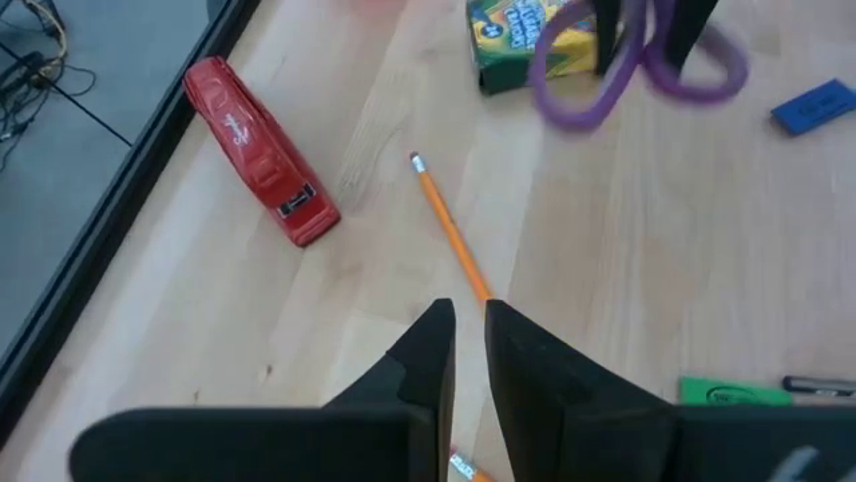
How far apart are the jaw tips and the green-yellow crayon box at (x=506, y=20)? Measure in cm. Tell me briefly.
roughly 26.2 cm
by how far is the blue eraser above or below the gripper axis in the wrist cam image
Measure in cm. Tell me briefly.
4.8 cm up relative to the gripper axis.
What do the fingertips have to move, sideways, up/down and forward/back, to reach the purple-handled scissors? Measure in cm. Reply in plain English.
Roughly 6.4 cm to the right, 6.5 cm up and 5.8 cm forward.
In this picture, the blue eraser is left of the gripper or right? Tell me briefly.
Right, no doubt.
Teleop check — nudging the hand 20 cm forward, would it still be short of the blue eraser? Write 1 for yes and 0 for no.
0
